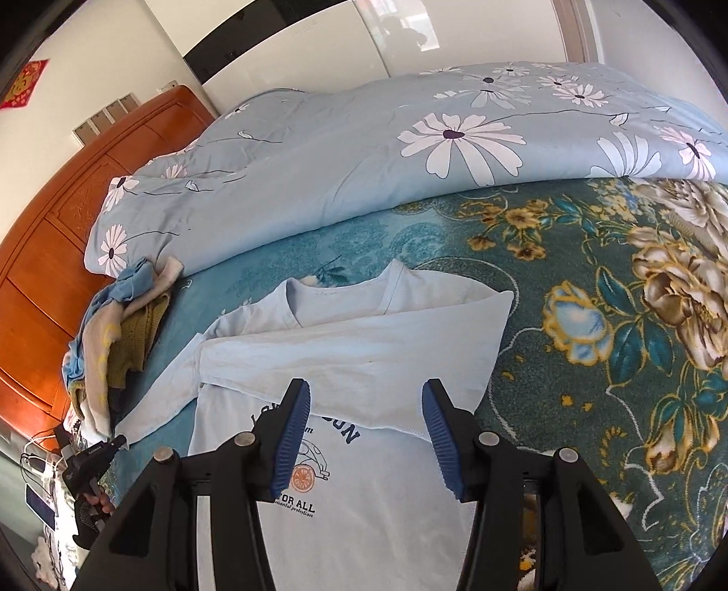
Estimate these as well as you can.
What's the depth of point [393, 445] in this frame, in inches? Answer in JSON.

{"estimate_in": 8.0}

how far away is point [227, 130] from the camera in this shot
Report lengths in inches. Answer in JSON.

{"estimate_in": 33.5}

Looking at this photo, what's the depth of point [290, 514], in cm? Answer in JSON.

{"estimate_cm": 18.9}

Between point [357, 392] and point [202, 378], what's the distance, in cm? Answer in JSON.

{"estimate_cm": 22.5}

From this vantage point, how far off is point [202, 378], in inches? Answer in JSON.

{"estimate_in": 12.5}

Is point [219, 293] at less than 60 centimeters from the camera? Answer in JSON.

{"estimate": true}

